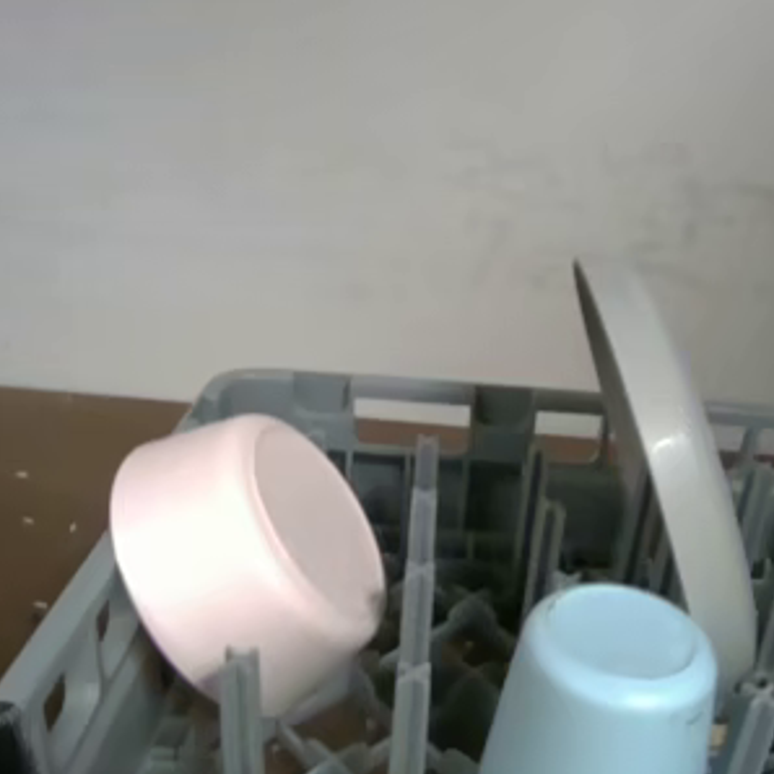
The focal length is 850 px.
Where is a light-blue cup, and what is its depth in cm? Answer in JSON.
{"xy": [601, 731], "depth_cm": 23.0}
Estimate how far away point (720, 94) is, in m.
0.541
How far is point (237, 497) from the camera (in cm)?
28.9
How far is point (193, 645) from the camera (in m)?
0.279
